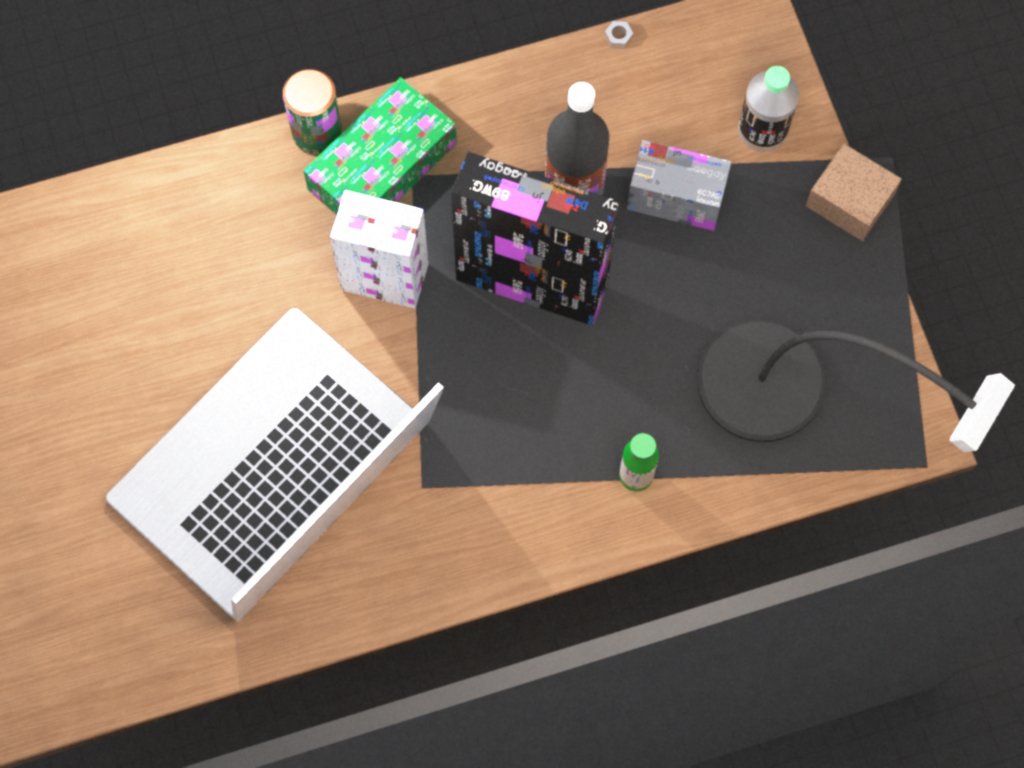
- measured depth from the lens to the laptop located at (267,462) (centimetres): 252
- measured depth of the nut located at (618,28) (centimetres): 271
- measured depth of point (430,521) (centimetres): 251
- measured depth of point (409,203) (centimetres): 264
